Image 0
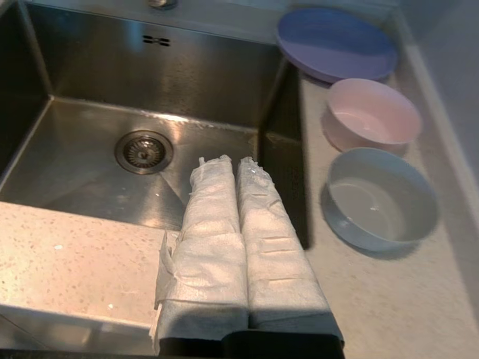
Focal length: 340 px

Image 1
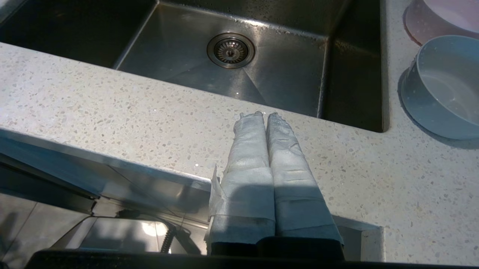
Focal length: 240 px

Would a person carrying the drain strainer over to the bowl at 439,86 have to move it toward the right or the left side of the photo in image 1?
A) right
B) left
A
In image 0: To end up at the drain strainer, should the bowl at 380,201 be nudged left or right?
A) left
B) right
A
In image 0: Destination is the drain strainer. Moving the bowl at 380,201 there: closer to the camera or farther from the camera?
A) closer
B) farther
B
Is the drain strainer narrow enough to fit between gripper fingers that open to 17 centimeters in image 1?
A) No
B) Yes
B
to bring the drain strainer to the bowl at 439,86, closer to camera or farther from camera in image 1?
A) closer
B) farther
A
